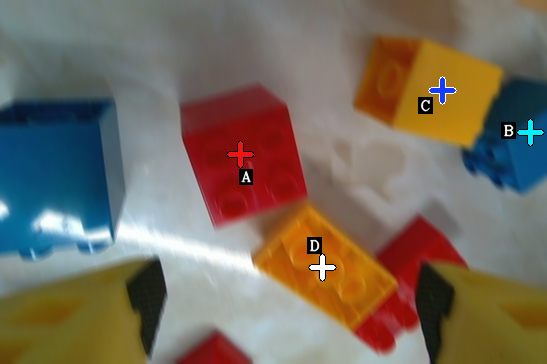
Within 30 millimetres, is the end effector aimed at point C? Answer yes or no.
no
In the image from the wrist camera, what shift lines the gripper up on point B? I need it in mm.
98 millimetres to the right and 12 millimetres up
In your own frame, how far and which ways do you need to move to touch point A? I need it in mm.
15 millimetres to the left, 23 millimetres up and 25 millimetres forward
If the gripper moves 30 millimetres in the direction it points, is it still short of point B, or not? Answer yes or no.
yes
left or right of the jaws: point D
right
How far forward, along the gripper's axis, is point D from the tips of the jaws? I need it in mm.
47 millimetres
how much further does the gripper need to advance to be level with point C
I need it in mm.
55 millimetres
